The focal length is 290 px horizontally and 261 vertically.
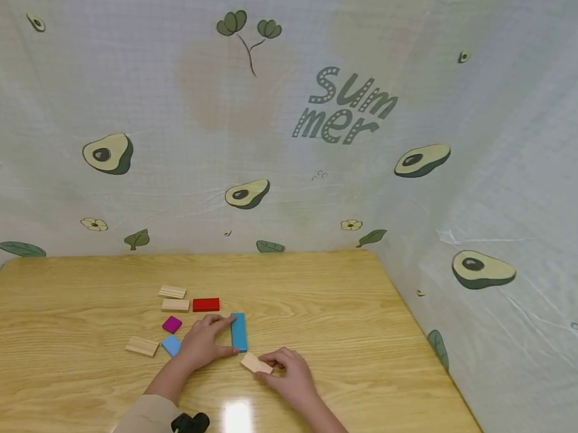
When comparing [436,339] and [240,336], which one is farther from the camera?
[436,339]

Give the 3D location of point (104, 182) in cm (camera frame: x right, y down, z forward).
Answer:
(-35.5, -7.5, 50.9)

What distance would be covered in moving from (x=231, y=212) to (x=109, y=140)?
297 mm

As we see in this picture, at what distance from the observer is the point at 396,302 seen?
0.774m

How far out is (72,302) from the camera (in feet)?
1.887

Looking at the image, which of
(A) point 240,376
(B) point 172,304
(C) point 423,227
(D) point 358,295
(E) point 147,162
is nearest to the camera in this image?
(E) point 147,162

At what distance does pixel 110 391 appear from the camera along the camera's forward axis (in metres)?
0.471

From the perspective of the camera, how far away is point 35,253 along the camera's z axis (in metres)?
0.649

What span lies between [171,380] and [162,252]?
0.401 meters

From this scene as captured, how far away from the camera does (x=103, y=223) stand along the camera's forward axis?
1.971ft

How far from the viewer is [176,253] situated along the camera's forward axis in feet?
2.488

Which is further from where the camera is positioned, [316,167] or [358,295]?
[358,295]

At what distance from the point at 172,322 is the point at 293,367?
271mm

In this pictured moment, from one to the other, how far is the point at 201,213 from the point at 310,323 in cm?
37.4

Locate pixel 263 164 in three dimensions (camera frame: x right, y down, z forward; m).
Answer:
(-0.051, -0.113, 0.558)

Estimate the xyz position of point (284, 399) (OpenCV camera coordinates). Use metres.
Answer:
(-0.009, 0.352, 0.498)

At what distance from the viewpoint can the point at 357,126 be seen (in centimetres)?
55.0

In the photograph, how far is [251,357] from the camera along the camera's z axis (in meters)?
0.569

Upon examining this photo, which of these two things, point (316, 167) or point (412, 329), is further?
point (412, 329)

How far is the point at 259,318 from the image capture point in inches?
25.55

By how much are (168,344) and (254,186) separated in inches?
15.72

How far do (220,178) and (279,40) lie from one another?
0.277 meters

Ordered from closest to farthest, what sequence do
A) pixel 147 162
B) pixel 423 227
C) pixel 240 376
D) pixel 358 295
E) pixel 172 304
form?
pixel 147 162, pixel 240 376, pixel 172 304, pixel 423 227, pixel 358 295
